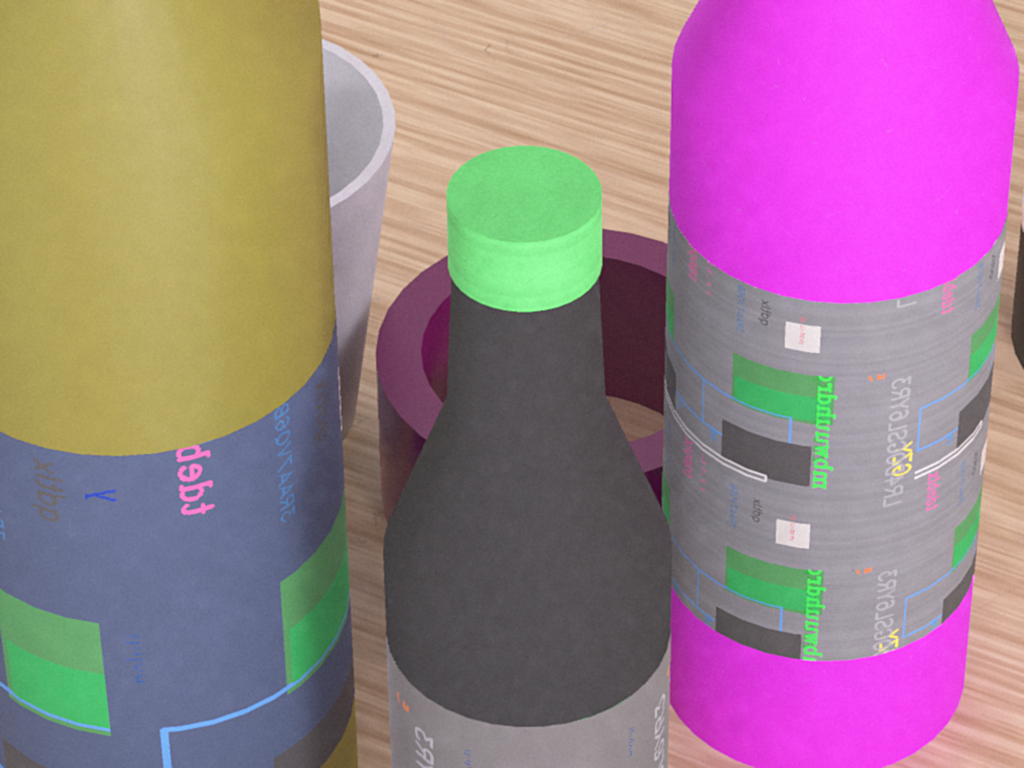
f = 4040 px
The bottle at pixel (527, 505) appears at a camera distance of 804 millimeters.
Relative to the camera, the surface at (880, 491) sits at a depth of 918 millimeters.
The depth of the surface at (611, 298) is 1062 millimeters.
The surface at (738, 1) sits 860 millimeters from the camera.
Looking through the camera, the surface at (337, 458) is about 887 millimeters away.
